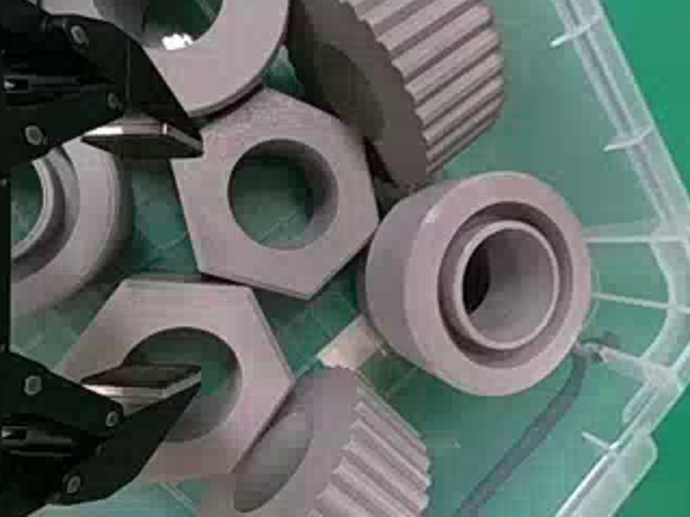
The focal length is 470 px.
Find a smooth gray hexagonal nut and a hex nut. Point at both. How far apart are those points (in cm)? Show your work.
Smooth gray hexagonal nut: pixel (273, 126), depth ≈ 20.7 cm
Hex nut: pixel (158, 303), depth ≈ 19.3 cm
Offset across the image ≈ 8.9 cm
Depth offset = 20.7 − 19.3 = 1.4 cm
Straight-line distance = √(offset across the image² + depth offset²) = √(8.9² + 1.4²) = 9.0 cm
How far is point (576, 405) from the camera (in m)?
0.218
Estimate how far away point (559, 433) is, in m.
0.212
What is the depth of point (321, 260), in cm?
21.8
